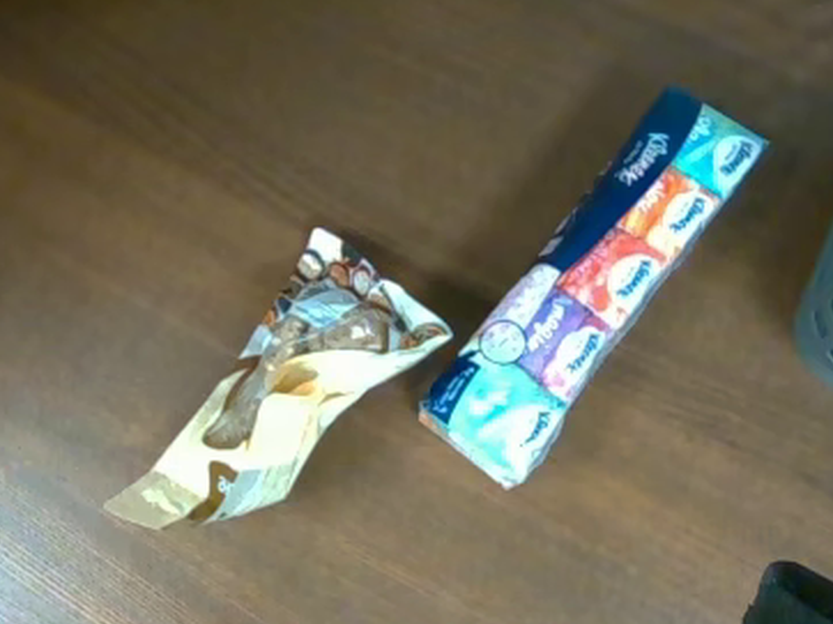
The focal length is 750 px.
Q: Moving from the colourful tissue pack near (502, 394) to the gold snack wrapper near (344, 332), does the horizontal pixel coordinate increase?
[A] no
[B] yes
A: A
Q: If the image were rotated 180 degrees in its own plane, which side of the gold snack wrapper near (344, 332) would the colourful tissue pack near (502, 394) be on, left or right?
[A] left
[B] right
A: A
